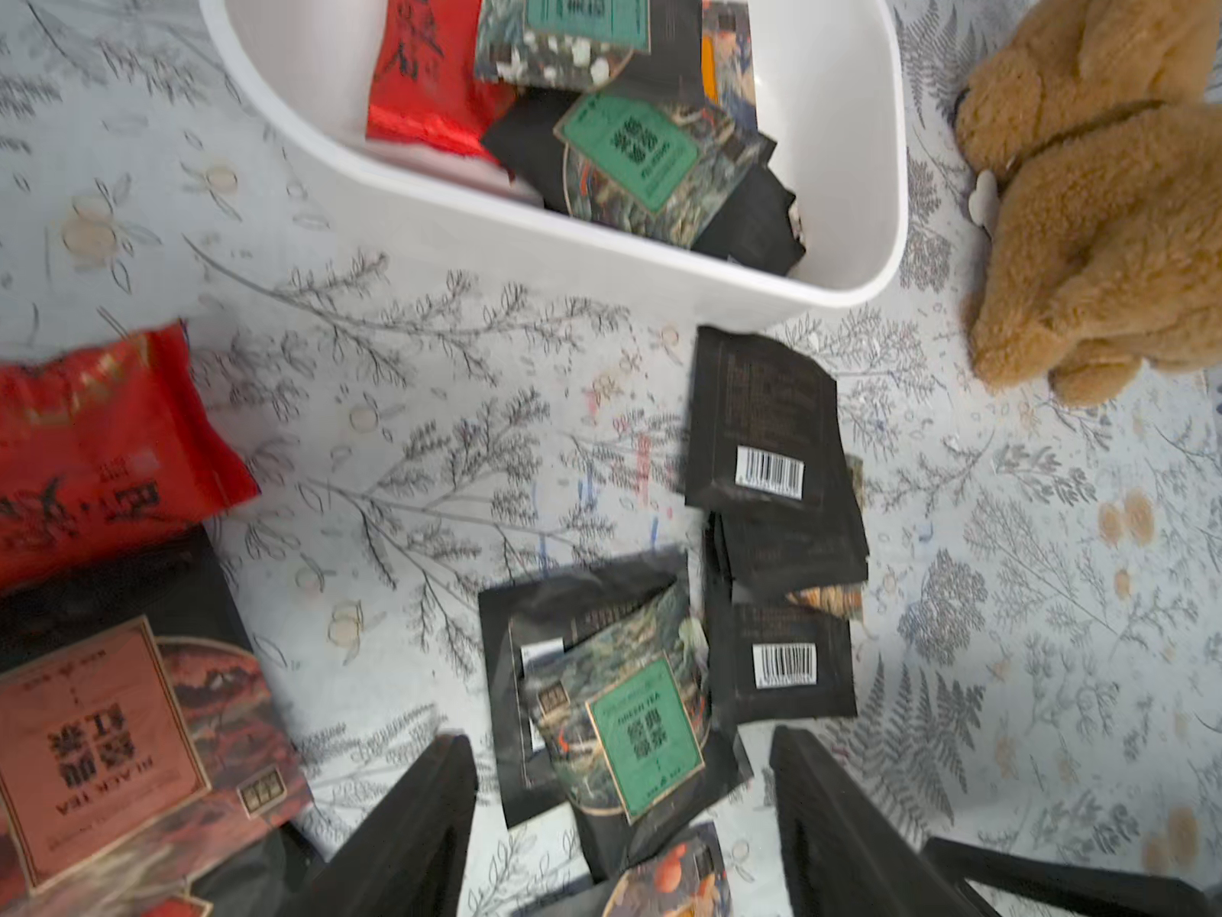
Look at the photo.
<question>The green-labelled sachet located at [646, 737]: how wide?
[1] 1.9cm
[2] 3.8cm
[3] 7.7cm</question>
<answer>[2] 3.8cm</answer>
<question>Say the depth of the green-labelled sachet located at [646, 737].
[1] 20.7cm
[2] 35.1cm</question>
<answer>[1] 20.7cm</answer>
